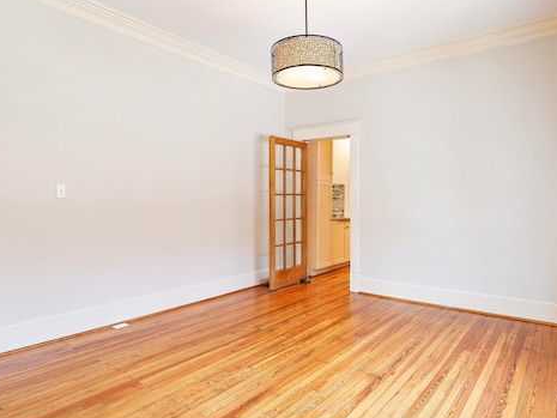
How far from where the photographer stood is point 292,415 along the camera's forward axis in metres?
1.92

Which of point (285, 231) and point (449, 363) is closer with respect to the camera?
point (449, 363)

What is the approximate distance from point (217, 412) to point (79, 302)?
1.92 meters

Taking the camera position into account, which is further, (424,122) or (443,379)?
(424,122)

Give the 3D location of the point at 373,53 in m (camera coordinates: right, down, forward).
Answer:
(1.10, -1.80, 3.97)

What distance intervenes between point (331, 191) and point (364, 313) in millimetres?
2683

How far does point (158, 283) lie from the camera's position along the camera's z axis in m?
3.82

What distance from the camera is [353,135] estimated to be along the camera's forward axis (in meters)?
4.41

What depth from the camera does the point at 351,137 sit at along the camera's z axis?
4.43 metres

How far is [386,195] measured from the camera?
4151 millimetres

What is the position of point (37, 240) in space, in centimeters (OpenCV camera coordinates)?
(-190, 25, 304)

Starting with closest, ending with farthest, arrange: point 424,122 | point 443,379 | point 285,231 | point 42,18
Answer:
point 443,379, point 42,18, point 424,122, point 285,231

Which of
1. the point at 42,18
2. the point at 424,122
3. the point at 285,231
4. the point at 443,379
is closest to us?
the point at 443,379

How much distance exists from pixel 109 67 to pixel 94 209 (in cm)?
131

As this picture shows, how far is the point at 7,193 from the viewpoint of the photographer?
290cm

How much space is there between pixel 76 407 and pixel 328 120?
3.88 m

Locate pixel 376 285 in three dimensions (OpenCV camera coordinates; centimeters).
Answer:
(122, 94, 423)

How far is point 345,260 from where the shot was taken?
6.14 metres

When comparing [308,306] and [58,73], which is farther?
[308,306]

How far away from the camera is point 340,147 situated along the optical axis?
6251mm

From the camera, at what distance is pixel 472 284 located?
3.53 metres

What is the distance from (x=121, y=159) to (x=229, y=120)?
1451 mm

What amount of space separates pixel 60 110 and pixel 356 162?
3058mm
